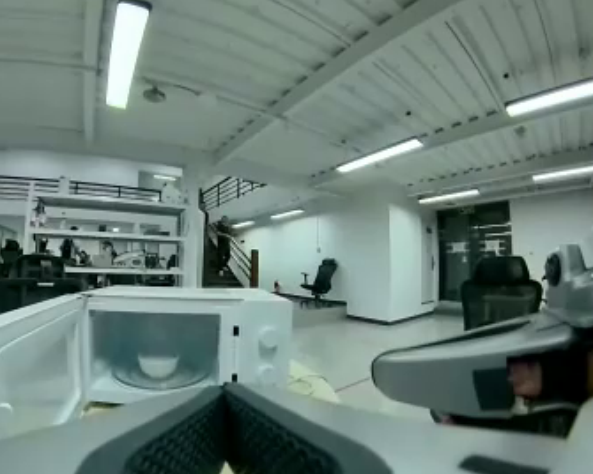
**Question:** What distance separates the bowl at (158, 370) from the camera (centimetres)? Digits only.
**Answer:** 51.6

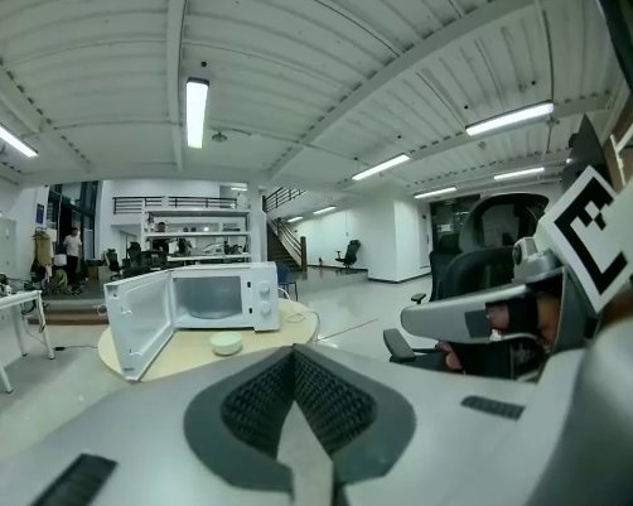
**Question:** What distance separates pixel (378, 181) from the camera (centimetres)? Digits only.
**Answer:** 495.6

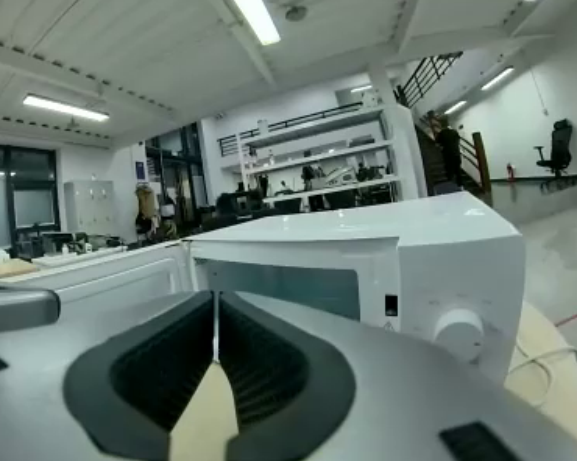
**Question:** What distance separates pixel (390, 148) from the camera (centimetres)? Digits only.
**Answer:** 313.4

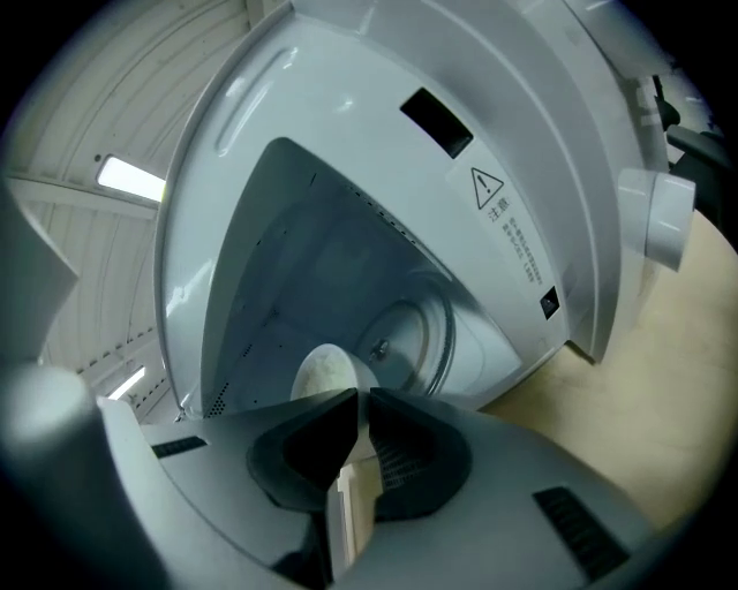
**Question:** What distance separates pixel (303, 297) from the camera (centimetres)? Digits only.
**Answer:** 34.5

